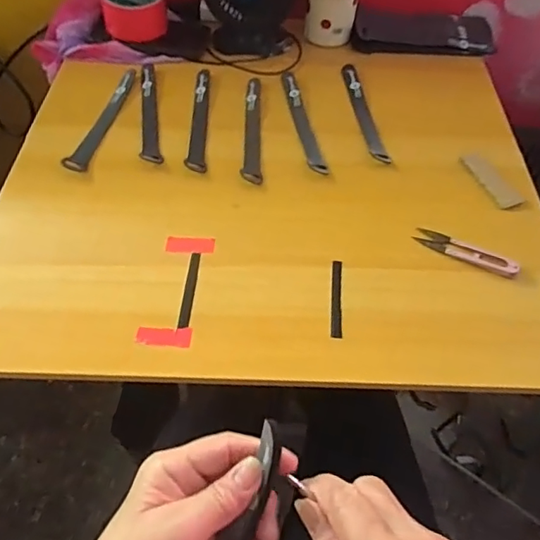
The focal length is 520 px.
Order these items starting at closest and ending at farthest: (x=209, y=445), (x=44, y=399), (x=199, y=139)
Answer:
1. (x=209, y=445)
2. (x=199, y=139)
3. (x=44, y=399)

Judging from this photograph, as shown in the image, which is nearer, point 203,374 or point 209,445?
point 209,445

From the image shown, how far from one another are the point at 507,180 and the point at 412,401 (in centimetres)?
56.2

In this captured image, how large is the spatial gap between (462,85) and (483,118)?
7.5 centimetres

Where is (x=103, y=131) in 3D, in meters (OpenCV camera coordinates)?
(-0.204, -0.171, 0.634)

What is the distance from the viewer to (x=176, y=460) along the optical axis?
0.304 meters

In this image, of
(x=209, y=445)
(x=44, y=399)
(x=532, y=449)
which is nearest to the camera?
(x=209, y=445)

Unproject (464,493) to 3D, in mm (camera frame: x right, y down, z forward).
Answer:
(334, 383, 924)

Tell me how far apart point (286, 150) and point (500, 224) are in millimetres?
252

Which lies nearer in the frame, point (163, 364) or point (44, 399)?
point (163, 364)

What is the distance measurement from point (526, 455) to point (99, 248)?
2.619 feet

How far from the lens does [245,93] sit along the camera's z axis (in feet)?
2.229

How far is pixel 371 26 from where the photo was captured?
0.732 meters

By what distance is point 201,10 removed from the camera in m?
0.773

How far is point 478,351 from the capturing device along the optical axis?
47.2 centimetres

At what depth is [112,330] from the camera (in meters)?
0.476

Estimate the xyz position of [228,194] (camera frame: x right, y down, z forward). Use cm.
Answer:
(-4.5, -8.4, 57.0)

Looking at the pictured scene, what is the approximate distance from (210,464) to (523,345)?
0.308m

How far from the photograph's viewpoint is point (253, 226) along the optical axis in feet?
1.794

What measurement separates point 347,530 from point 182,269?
30.5cm

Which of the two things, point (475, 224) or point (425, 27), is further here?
point (425, 27)

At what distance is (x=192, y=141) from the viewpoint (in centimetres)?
62.3

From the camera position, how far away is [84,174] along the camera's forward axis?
586 mm
